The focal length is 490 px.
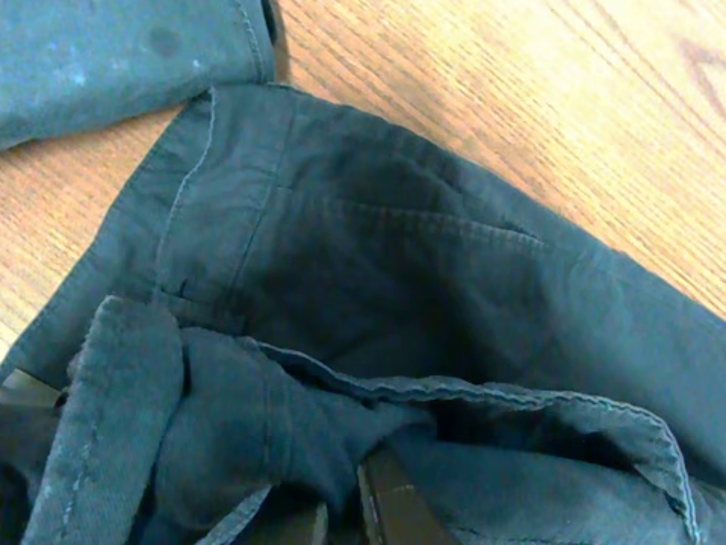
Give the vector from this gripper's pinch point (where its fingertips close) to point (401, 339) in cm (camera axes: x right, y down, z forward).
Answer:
(2.5, 0.2, 16.8)

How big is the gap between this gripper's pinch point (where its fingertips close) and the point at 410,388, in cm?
14.4

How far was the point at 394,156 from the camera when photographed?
0.273m

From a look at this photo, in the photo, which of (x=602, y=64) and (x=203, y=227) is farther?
(x=602, y=64)

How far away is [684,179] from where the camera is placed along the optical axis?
1.105 feet

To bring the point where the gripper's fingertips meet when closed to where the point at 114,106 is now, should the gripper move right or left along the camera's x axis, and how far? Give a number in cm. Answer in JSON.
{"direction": "left", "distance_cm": 9.7}

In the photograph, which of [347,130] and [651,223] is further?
[651,223]

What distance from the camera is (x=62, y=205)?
0.722 ft

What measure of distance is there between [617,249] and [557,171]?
61mm

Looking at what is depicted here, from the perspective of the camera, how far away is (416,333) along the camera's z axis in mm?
267

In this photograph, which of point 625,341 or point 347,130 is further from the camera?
point 625,341

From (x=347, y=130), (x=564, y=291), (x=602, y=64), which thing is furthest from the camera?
(x=602, y=64)

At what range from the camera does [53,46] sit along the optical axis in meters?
0.175

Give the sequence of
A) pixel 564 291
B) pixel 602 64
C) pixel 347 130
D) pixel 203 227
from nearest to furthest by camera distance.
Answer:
1. pixel 203 227
2. pixel 347 130
3. pixel 564 291
4. pixel 602 64

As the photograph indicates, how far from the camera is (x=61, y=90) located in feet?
0.585

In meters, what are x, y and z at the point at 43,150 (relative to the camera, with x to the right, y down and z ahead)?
(-0.150, -0.057, 0.222)

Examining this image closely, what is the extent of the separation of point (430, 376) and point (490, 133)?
0.487ft

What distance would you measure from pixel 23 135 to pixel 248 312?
11.8 centimetres

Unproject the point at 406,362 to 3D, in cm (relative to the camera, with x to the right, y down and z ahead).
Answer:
(2.2, 4.8, 26.1)

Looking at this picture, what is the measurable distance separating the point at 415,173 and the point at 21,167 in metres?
0.194

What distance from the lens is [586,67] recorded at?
1.084 feet

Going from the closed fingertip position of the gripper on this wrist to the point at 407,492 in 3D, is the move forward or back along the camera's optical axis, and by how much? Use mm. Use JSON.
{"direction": "back", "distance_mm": 30}

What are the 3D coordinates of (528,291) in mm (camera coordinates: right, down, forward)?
(96, 11, 290)

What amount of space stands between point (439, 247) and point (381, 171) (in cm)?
5.2

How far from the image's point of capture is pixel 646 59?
1.141 ft

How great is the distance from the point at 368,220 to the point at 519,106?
0.419ft

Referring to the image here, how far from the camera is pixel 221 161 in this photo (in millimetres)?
243
